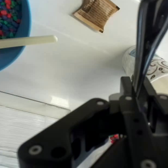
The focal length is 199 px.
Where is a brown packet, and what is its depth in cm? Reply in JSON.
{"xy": [96, 9], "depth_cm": 30.0}
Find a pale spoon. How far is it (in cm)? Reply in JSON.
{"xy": [22, 42], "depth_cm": 23.9}
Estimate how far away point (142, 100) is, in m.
0.148
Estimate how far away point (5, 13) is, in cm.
24.6
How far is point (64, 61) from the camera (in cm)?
34.8
